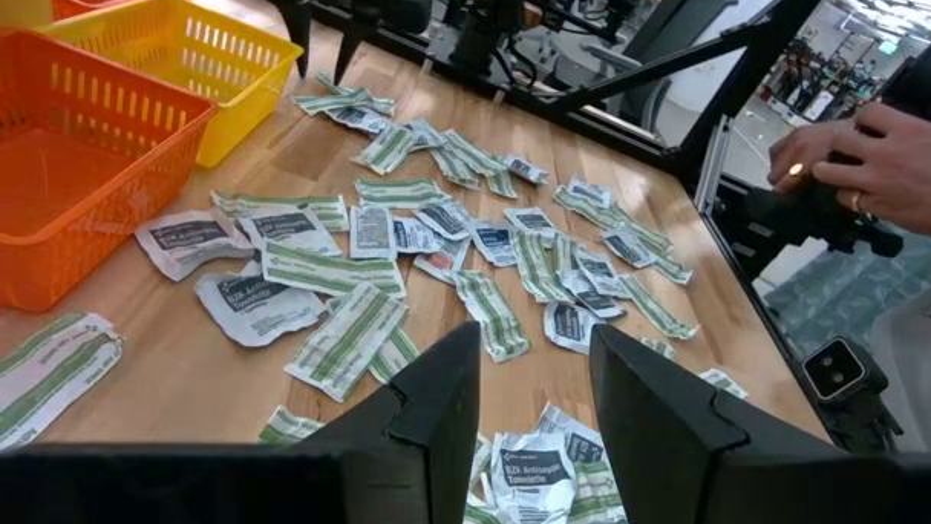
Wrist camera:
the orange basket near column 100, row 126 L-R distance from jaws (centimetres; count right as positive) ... -26
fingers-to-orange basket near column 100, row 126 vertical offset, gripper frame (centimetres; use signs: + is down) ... -3
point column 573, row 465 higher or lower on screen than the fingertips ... lower
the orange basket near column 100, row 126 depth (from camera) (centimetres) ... 31
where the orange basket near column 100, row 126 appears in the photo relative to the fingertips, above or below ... above
